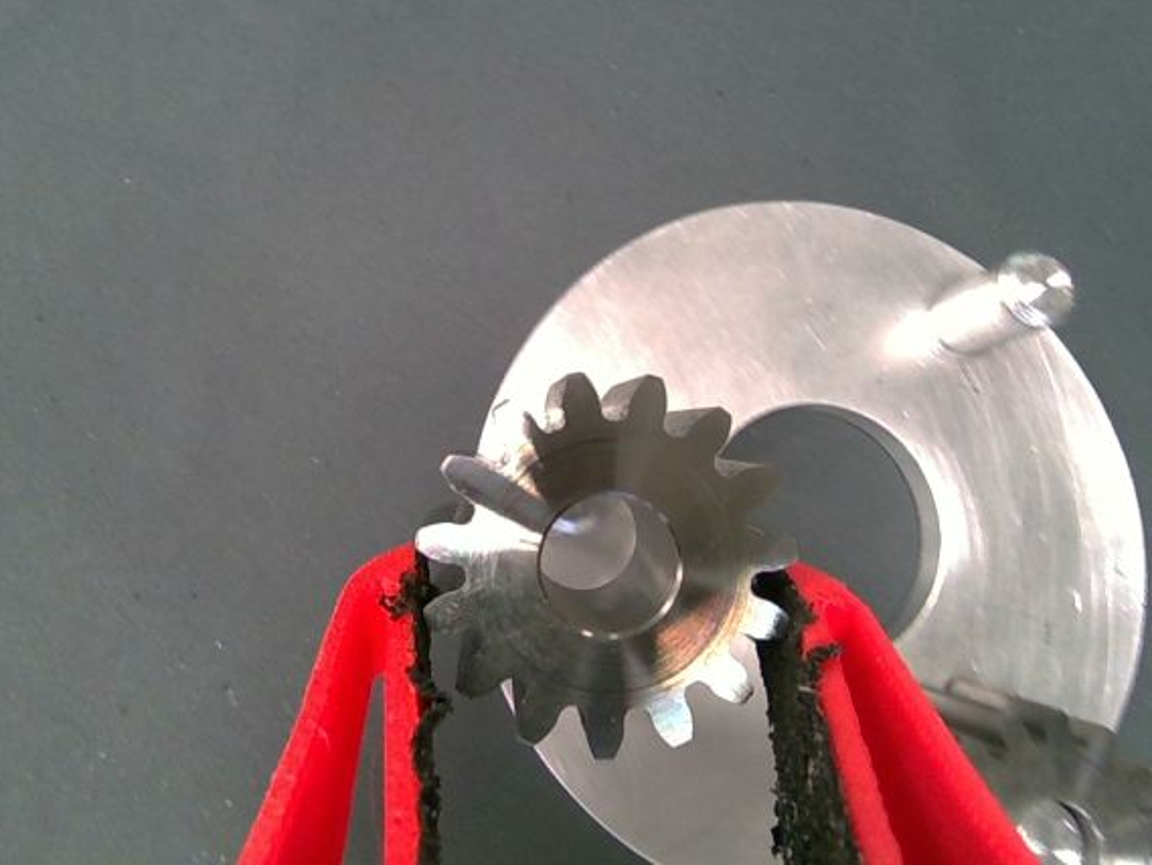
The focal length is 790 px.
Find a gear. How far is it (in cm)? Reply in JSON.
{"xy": [606, 602], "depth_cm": 8.5}
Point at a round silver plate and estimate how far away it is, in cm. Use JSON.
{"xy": [768, 308], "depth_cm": 15.3}
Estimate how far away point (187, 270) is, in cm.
15.1
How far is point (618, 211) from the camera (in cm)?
16.1
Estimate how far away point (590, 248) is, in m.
0.159
